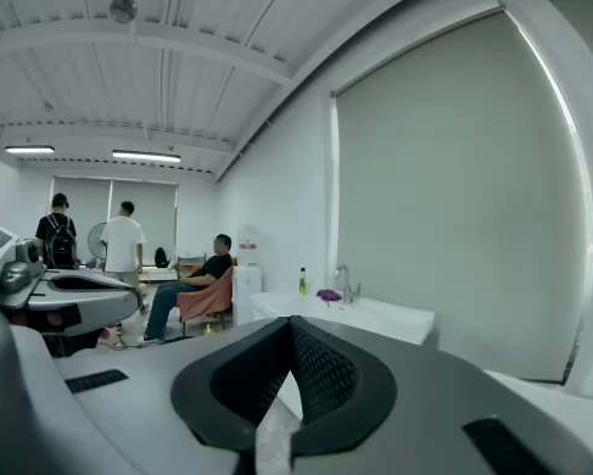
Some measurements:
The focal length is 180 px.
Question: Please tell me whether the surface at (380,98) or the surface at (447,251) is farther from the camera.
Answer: the surface at (380,98)

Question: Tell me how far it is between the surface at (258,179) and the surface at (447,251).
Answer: roughly 2.25 metres

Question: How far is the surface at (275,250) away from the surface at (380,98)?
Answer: roughly 1.73 metres

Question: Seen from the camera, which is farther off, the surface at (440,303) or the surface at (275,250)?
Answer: the surface at (275,250)

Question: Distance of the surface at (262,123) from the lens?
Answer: roughly 2.19 metres

